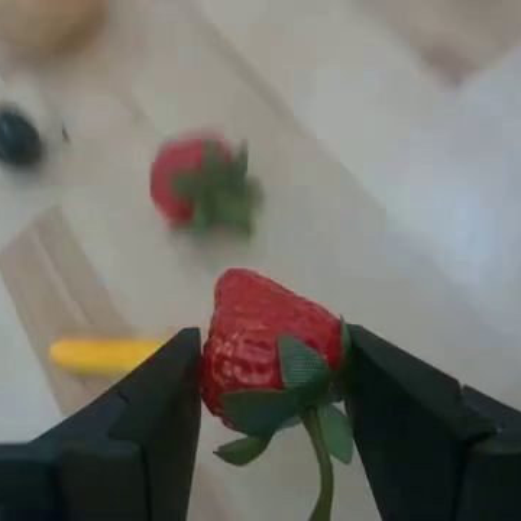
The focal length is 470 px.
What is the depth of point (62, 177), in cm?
20.0
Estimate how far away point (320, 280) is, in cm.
15.3
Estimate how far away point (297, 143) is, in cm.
16.7
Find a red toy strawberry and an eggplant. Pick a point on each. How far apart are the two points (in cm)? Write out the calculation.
Red toy strawberry: at (277, 345), depth ≈ 9.1 cm
Eggplant: at (7, 132), depth ≈ 19.1 cm
Difference across the image ≈ 12.1 cm
Depth difference = 19.1 - 9.1 = 10.0 cm
Distance = sqrt(difference across the image^2 + depth difference^2) = sqrt(12.1^2 + 10.0^2) = 15.7 cm
